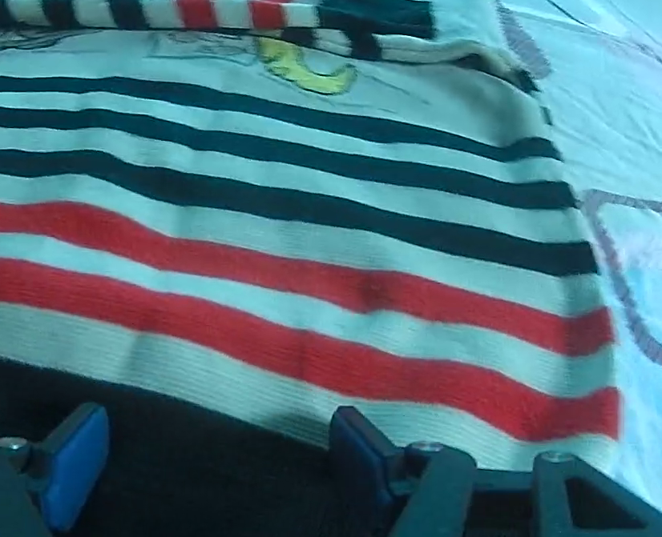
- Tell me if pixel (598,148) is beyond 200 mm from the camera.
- Yes
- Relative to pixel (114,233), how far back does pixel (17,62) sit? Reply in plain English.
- Just about 79 mm.
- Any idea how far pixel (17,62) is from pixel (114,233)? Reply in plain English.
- My estimate is 157 mm.
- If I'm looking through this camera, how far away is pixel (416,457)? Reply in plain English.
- Pixel (416,457) sits about 103 mm away.
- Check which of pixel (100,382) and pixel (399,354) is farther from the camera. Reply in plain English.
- Pixel (399,354), by depth.
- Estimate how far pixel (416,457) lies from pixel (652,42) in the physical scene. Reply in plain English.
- About 553 mm, straight-line.
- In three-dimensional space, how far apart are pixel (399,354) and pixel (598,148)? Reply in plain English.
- I get 207 mm.
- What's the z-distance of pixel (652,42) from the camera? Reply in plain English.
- Its depth is about 492 mm.
